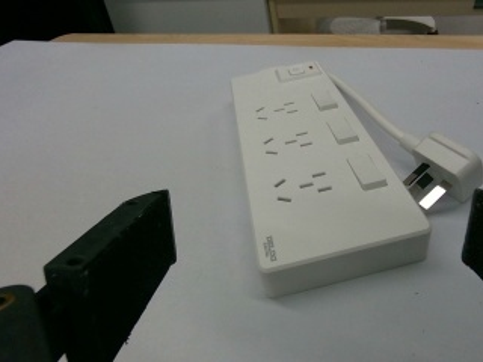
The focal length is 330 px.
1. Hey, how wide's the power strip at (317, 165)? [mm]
83 millimeters wide.
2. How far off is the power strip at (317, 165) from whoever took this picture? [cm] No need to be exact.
That's 20 centimeters.
